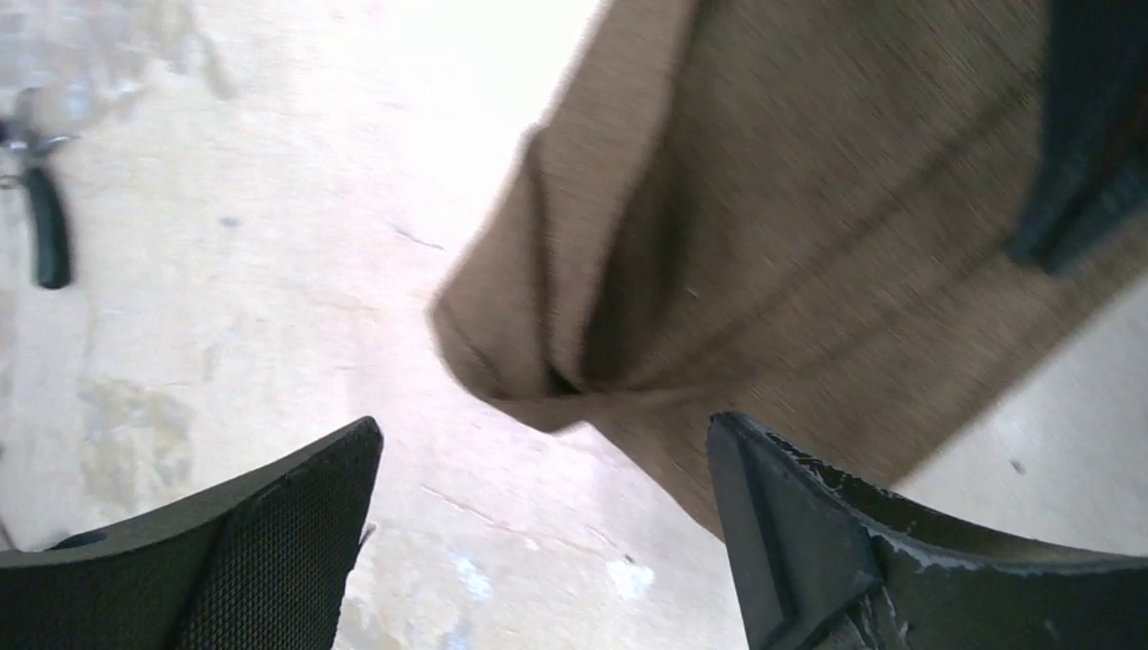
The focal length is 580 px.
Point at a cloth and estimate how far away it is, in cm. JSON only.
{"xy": [739, 256], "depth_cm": 19.2}
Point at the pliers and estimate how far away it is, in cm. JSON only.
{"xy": [49, 236], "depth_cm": 28.4}
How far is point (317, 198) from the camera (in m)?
0.245
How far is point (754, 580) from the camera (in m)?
0.126
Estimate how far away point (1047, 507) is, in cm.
18.1
